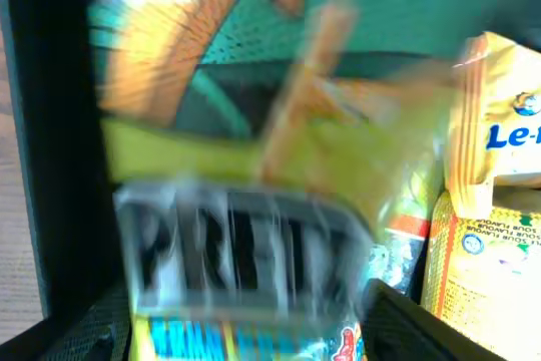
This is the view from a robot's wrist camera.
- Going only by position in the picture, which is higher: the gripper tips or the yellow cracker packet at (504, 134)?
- The yellow cracker packet at (504, 134) is higher in the picture.
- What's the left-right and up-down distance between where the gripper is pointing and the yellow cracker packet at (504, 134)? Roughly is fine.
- Slide 9 cm right and 4 cm up.
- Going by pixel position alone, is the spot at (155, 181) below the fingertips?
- No.
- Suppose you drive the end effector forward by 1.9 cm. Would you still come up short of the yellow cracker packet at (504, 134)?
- yes
